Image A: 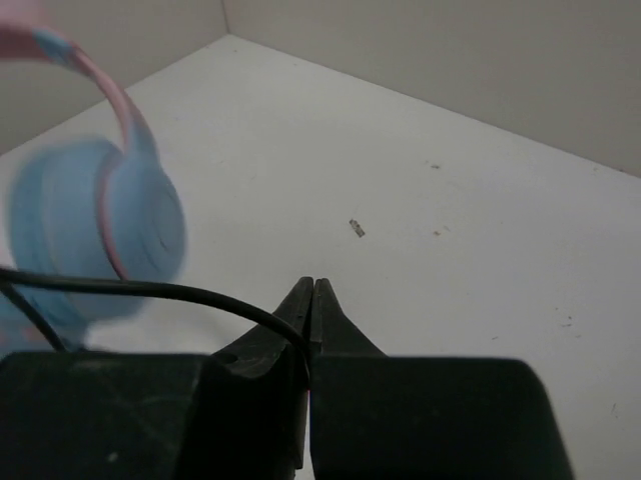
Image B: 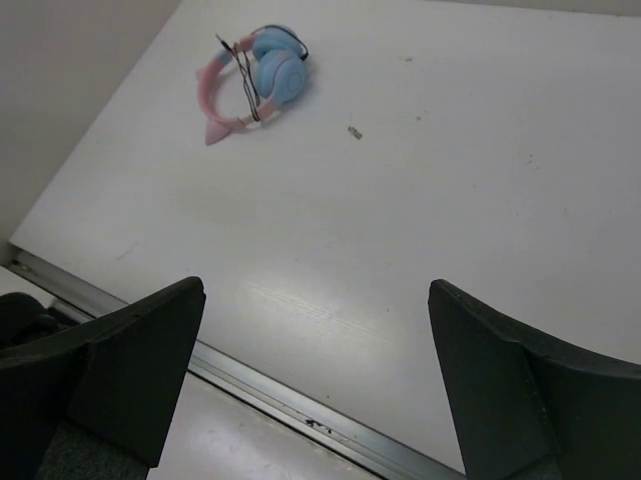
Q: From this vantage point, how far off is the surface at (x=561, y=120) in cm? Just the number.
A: 55.6
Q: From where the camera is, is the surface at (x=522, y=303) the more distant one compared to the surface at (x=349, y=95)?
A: No
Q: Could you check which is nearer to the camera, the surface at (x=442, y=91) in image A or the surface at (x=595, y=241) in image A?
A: surface at (x=595, y=241) in image A
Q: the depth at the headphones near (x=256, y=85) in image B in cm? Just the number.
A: 65.2
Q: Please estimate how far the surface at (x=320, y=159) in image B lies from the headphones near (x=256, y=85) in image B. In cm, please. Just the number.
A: 17.0
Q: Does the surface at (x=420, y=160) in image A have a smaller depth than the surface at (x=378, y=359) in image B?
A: No
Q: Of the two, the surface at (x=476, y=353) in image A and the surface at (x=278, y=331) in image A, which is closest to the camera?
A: surface at (x=278, y=331) in image A
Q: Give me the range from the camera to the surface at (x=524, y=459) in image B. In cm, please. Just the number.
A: 7.9
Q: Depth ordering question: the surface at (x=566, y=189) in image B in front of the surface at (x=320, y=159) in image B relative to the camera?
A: Yes
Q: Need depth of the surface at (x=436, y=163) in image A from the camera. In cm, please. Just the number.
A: 58.8
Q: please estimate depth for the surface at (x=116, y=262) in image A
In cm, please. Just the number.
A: 17.4
